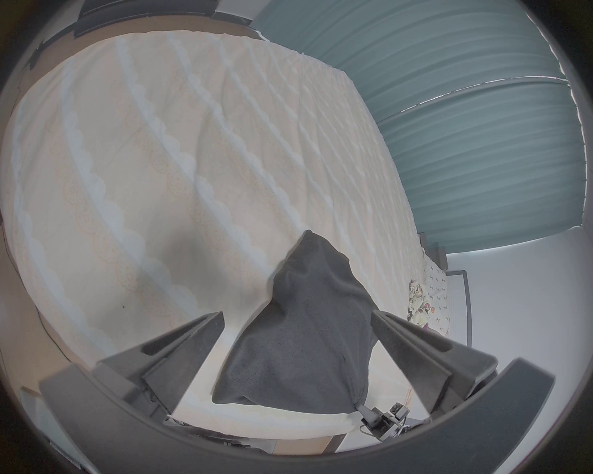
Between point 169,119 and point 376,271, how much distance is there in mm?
477

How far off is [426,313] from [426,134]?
53.18 inches

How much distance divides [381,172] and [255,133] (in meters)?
0.60

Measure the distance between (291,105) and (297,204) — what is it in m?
0.21

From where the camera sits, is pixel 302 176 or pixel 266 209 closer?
pixel 266 209

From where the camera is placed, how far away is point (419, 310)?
24.63 inches

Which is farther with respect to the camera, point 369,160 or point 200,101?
point 369,160

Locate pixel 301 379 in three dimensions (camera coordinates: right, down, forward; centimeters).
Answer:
(0.8, 17.2, 15.3)

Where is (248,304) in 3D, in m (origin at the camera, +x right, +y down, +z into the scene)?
(-0.047, 0.066, 0.148)

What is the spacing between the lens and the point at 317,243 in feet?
0.69

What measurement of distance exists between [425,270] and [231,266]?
161.3 centimetres

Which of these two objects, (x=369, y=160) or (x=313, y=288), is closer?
(x=313, y=288)

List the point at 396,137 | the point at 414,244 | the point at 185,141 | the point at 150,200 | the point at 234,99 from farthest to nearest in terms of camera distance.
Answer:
the point at 396,137
the point at 414,244
the point at 234,99
the point at 185,141
the point at 150,200

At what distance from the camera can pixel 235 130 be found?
0.16 m

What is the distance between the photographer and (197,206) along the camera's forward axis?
128 mm

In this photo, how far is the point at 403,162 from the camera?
1.22 m

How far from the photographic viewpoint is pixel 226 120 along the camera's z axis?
0.16 metres

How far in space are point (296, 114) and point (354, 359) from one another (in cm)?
45.0

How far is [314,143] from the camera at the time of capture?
272 mm

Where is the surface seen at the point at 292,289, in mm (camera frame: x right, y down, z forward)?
(-4, 56, 166)

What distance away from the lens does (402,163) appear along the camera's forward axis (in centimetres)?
122.5

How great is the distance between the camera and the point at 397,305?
20.03 inches

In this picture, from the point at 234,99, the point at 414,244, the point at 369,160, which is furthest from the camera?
the point at 414,244
